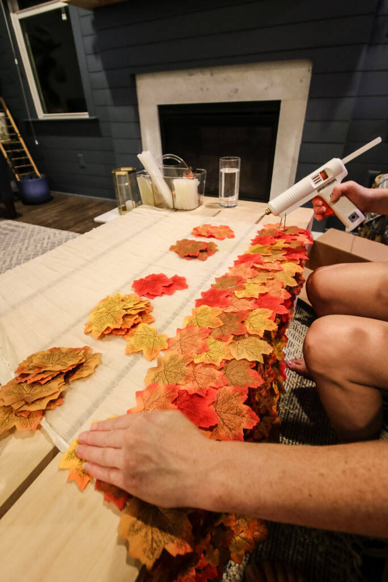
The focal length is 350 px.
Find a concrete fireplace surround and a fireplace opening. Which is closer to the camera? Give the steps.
Concrete fireplace surround: at (234, 90), depth ≈ 260.6 cm
Fireplace opening: at (224, 140), depth ≈ 300.7 cm
Compare the depths: 260.6 < 300.7
Closer: concrete fireplace surround
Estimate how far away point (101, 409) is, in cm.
82.2
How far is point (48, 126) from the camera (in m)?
3.907
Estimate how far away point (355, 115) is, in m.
2.329
